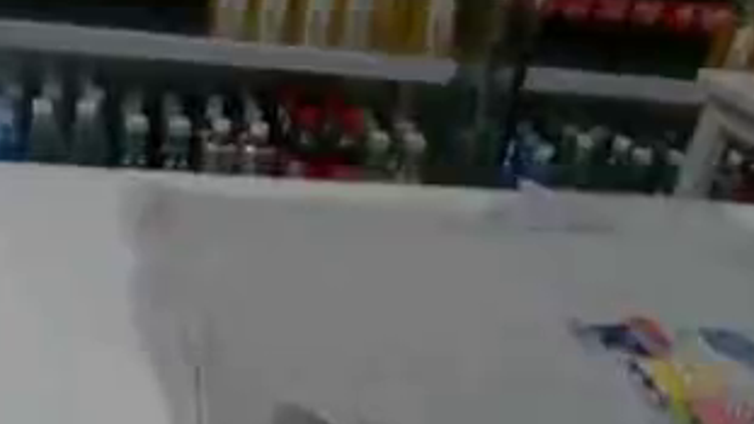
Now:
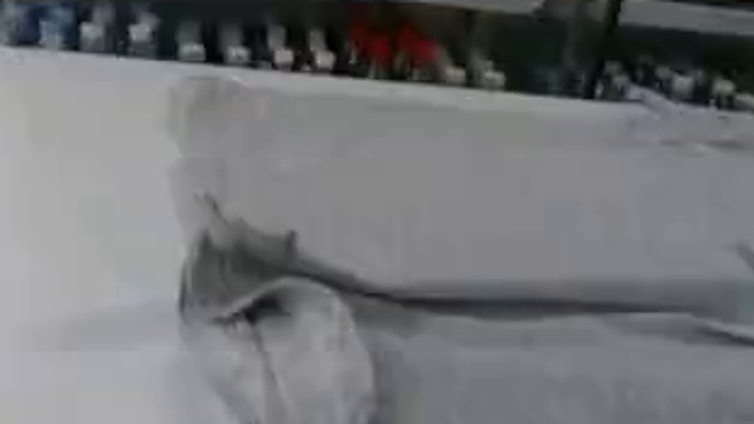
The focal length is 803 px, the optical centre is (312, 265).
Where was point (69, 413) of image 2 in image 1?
out of view
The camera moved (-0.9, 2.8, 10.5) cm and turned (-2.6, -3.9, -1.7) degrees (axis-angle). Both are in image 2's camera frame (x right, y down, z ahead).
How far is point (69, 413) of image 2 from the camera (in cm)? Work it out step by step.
In image 1: out of view, so can't triangulate
Depth: about 24.0 cm
